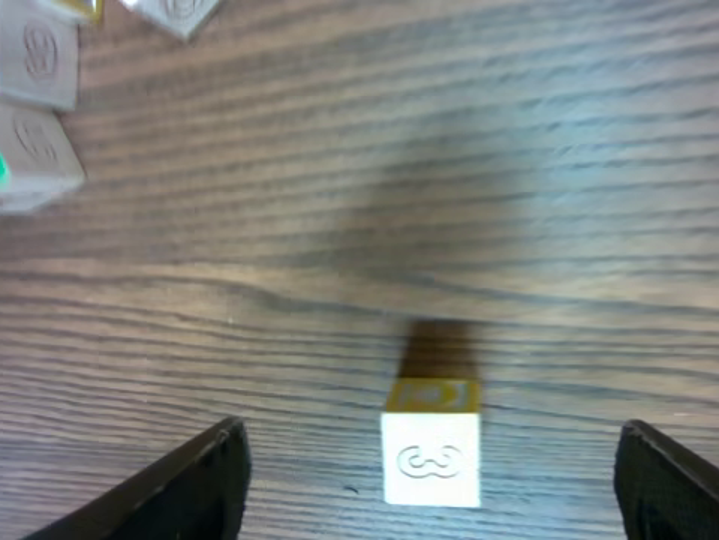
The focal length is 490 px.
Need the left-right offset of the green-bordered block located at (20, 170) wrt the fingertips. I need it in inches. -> The side-to-side move that centers the gripper on the green-bordered block located at (20, 170) is 5.1 in left.
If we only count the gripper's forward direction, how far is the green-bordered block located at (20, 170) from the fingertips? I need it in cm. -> The fingertips would draw level with the green-bordered block located at (20, 170) after a forward move of 7.8 cm.
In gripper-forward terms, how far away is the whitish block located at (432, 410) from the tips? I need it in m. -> Looking down the gripper's axis, the fingertips are behind the whitish block located at (432, 410) by 0.044 m.
